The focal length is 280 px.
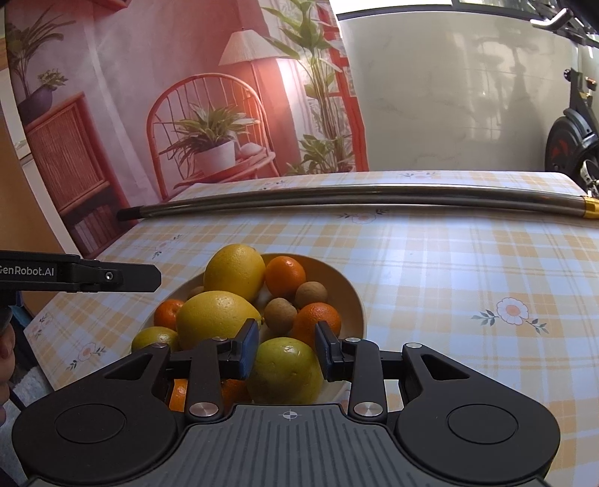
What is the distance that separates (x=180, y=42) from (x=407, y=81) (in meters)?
1.004

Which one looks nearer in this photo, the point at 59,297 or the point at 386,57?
the point at 59,297

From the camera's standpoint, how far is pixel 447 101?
3.298ft

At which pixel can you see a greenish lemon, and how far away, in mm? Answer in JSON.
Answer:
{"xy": [285, 371], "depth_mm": 135}

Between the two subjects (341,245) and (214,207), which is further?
(214,207)

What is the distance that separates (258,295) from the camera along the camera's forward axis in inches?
9.75

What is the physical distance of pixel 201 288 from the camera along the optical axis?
0.854ft

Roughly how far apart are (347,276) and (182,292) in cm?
16.6

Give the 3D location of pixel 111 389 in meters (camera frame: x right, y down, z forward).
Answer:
(-0.047, 0.034, 0.058)

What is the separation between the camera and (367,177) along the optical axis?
0.468 m

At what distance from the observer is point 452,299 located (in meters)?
0.204

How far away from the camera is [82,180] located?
0.608 metres

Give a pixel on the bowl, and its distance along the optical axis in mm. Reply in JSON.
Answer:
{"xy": [352, 295], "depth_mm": 206}

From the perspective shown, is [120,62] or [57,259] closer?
[57,259]

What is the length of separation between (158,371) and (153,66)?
2.887 feet

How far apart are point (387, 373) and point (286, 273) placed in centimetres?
15.9

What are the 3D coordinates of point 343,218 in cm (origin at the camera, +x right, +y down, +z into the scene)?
(7.3, -5.7, 35.8)

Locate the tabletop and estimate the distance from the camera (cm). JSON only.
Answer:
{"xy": [449, 263], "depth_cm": 23.9}

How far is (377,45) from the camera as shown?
3.181 ft

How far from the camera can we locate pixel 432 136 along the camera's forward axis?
1.141 m
